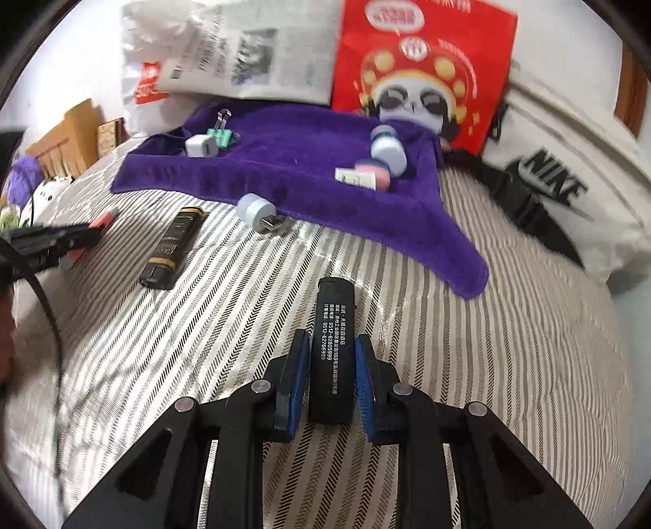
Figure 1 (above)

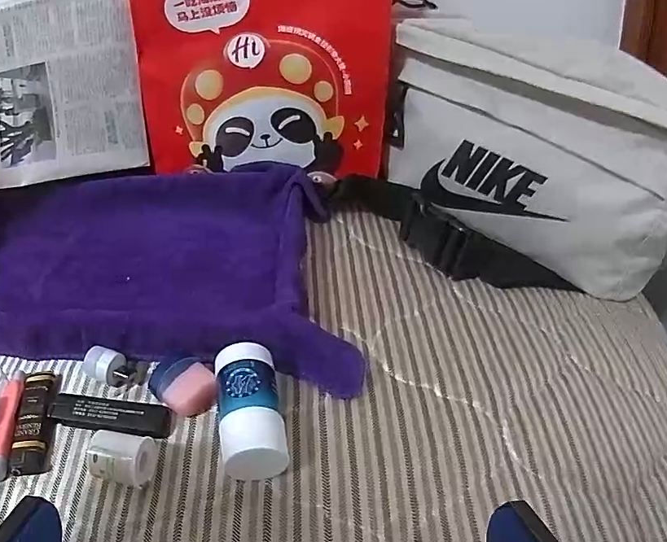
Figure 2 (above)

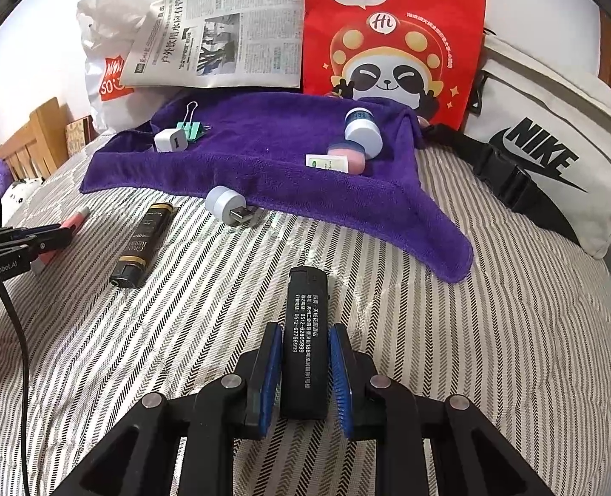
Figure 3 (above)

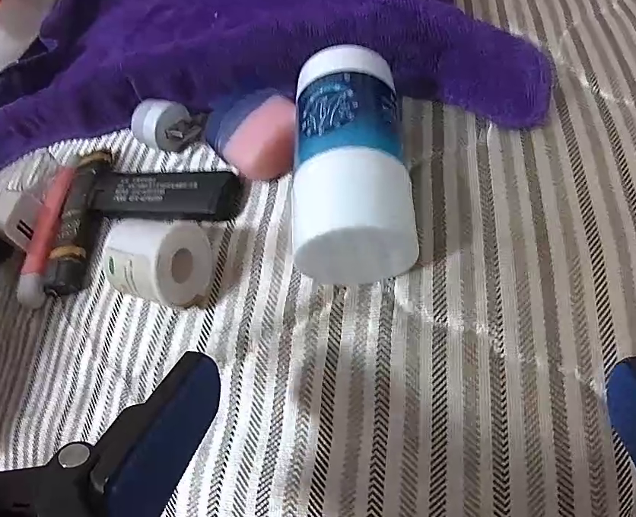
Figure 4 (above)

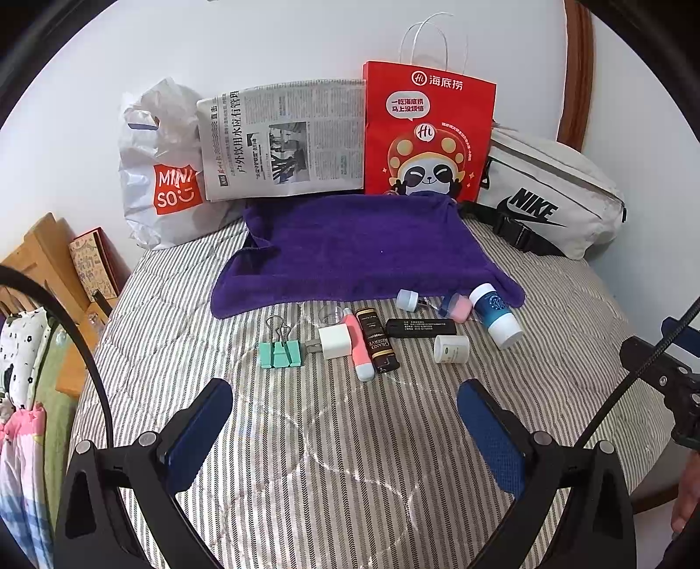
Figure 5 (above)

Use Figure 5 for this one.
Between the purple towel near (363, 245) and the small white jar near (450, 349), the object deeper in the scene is the purple towel.
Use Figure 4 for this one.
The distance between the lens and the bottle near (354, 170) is 125 mm.
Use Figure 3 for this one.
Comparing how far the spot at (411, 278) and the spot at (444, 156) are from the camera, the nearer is the spot at (411, 278).
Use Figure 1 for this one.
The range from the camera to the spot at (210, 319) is 129 mm.
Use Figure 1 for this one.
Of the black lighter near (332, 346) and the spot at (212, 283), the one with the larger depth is the spot at (212, 283).
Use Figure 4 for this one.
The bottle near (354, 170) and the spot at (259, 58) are 91 mm apart.
